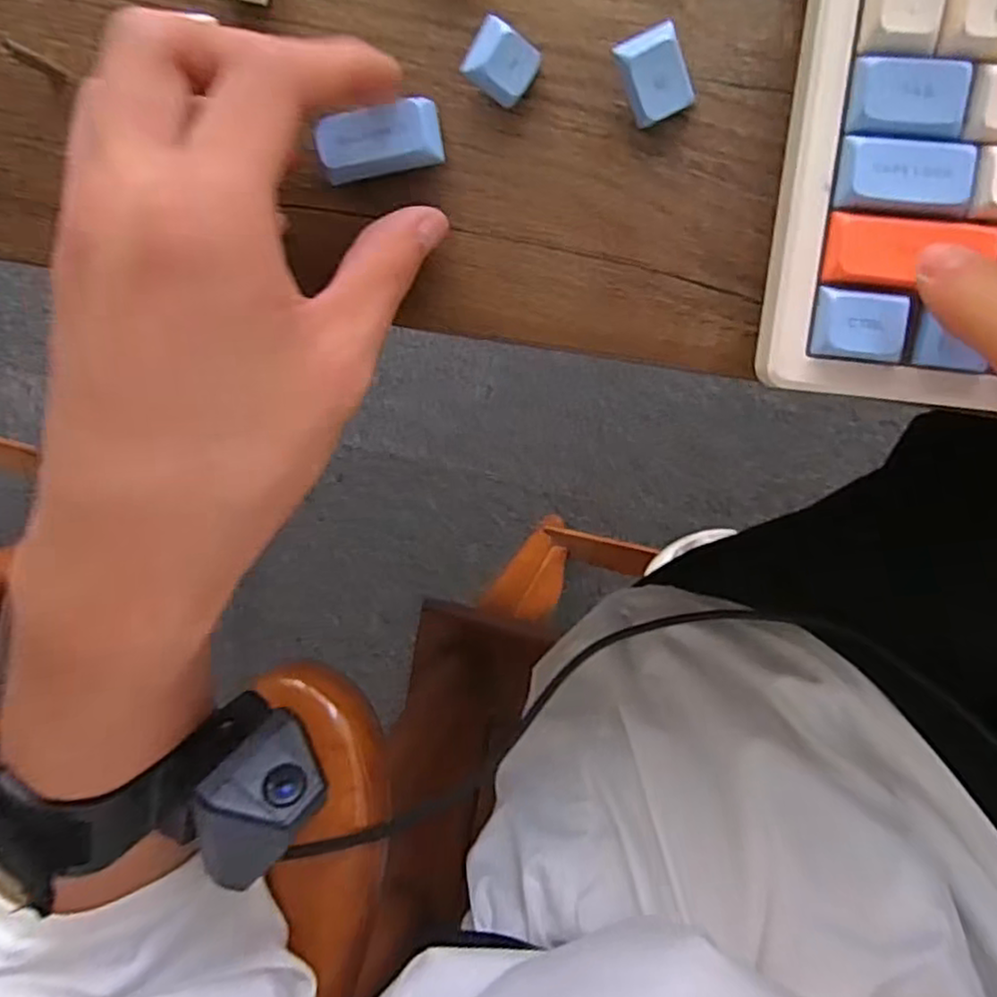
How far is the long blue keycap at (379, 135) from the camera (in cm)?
21.1
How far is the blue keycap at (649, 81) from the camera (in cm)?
19.7
